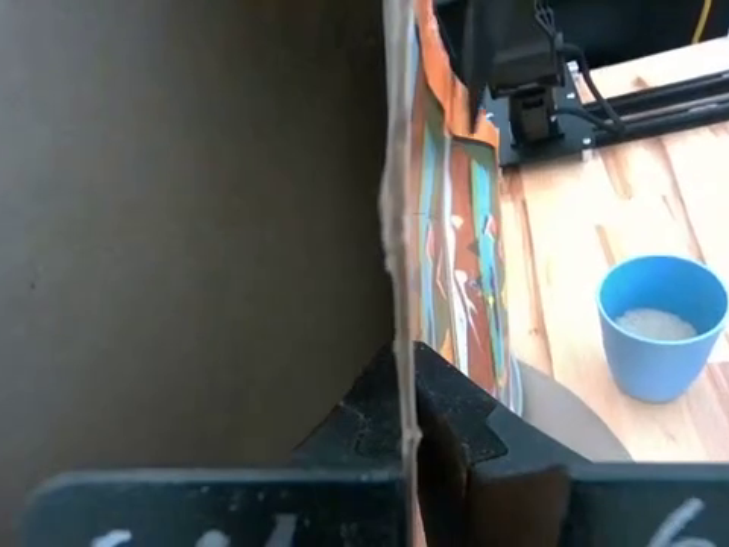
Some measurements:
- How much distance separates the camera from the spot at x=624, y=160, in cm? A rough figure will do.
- about 57 cm
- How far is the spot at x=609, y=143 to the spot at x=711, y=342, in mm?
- about 354 mm
